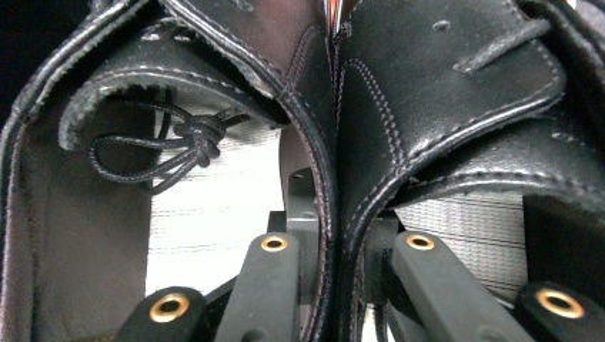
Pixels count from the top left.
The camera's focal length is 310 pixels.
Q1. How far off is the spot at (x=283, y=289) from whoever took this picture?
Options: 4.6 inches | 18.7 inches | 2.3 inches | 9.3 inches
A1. 2.3 inches

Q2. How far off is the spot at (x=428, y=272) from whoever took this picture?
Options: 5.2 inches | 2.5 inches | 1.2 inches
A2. 2.5 inches

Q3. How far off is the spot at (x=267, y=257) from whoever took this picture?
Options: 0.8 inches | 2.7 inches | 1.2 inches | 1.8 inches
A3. 2.7 inches

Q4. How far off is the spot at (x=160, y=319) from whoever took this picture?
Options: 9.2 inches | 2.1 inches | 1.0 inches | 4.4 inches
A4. 2.1 inches

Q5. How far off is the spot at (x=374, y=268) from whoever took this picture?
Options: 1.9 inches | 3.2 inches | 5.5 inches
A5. 3.2 inches

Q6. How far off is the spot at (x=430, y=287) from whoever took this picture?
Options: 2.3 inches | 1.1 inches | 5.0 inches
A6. 2.3 inches

